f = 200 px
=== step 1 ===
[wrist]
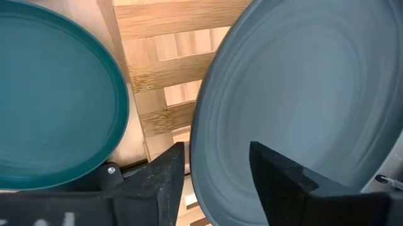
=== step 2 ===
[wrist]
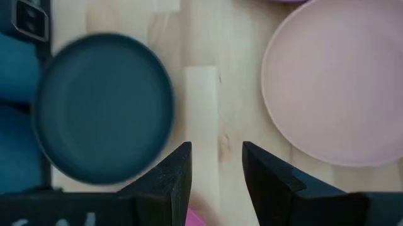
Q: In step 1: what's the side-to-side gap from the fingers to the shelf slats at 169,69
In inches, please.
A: Left: 1 in.
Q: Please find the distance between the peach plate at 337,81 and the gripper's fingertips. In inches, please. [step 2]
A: Roughly 9 in.
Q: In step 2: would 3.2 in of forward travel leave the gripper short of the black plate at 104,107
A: Yes.
